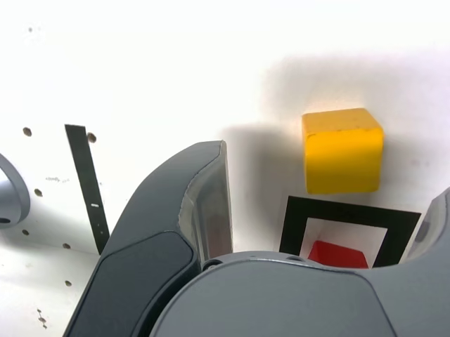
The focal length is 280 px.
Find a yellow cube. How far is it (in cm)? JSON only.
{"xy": [342, 140], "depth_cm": 15.0}
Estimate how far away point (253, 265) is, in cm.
6.1
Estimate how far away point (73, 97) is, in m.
0.22
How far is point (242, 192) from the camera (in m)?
0.23
